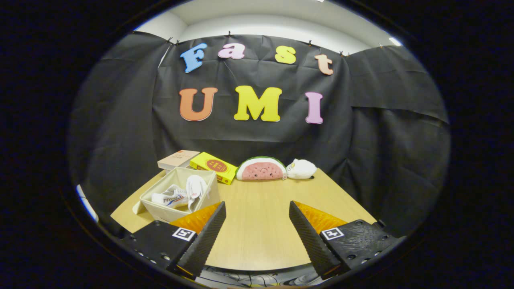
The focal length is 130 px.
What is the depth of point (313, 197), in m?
0.57
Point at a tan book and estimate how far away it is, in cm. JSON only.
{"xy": [178, 159], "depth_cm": 65.8}
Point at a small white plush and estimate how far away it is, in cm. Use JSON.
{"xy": [301, 169], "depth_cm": 74.2}
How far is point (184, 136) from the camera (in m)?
0.96
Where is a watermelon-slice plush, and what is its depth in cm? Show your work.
Pixel: (261, 169)
Opposite edges: (238, 169), (285, 168)
Span in pixels = sqrt((285 - 238)**2 + (169 - 168)**2) = 47 px
True span ~ 27.2 cm
Distance = focal length * true span / span in pixels = 130 * 27.2 / 47 = 75.2 cm
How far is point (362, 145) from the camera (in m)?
0.86
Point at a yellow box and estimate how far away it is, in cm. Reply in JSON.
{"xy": [213, 166], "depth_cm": 70.2}
